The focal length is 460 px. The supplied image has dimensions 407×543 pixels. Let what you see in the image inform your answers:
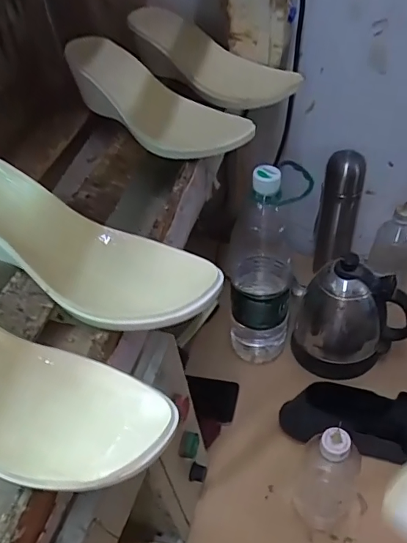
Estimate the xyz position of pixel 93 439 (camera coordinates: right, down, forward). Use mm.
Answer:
(-67, 104, 280)

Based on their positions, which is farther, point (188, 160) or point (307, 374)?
point (307, 374)

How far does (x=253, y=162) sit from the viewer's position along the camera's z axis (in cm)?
68.9

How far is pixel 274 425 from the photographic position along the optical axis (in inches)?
25.35

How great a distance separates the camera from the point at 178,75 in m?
0.621

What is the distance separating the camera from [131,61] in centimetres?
56.5

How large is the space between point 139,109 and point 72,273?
279 millimetres

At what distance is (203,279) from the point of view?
35.8 centimetres

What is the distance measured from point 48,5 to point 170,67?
0.191m

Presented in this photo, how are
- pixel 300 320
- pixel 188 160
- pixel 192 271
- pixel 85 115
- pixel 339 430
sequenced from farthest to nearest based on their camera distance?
pixel 300 320, pixel 85 115, pixel 188 160, pixel 339 430, pixel 192 271

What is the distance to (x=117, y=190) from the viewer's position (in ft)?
1.610

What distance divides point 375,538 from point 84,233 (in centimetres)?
49.4

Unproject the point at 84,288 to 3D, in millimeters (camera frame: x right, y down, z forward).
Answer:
(-91, 15, 367)

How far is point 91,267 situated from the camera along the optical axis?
0.378 meters

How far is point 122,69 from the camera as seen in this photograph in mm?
570

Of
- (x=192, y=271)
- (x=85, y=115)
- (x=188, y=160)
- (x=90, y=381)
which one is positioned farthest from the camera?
(x=85, y=115)

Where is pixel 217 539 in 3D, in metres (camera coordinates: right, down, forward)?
(0.016, 0.335, 0.539)

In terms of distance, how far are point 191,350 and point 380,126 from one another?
17.79 inches

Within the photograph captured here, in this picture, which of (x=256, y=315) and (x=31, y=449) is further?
(x=256, y=315)

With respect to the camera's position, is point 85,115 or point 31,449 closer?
point 31,449

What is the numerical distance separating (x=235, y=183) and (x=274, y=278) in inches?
6.20

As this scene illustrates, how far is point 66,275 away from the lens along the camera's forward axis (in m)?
0.369

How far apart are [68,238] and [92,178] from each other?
14.0 cm
